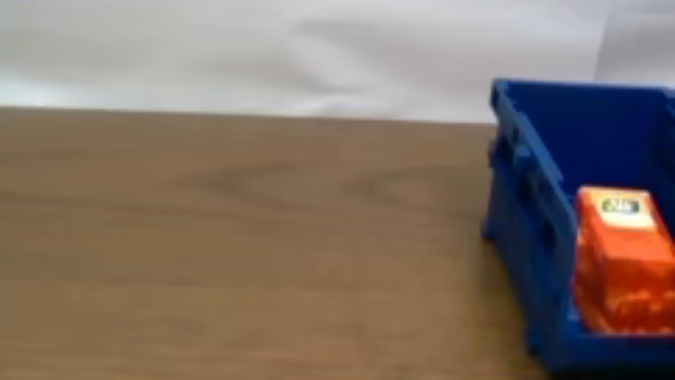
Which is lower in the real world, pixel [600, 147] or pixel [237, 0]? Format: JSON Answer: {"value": "pixel [600, 147]"}
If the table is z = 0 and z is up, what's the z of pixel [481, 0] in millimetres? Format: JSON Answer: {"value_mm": 87}
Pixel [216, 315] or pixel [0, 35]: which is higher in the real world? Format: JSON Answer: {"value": "pixel [0, 35]"}
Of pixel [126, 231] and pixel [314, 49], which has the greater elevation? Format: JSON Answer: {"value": "pixel [314, 49]"}
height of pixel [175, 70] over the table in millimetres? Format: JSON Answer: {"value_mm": 29}
